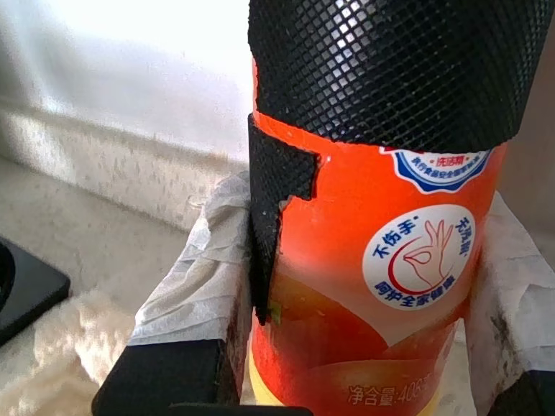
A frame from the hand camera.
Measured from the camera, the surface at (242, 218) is 12cm away.
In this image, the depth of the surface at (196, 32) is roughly 20cm.
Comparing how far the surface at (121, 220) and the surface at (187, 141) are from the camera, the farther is the surface at (121, 220).
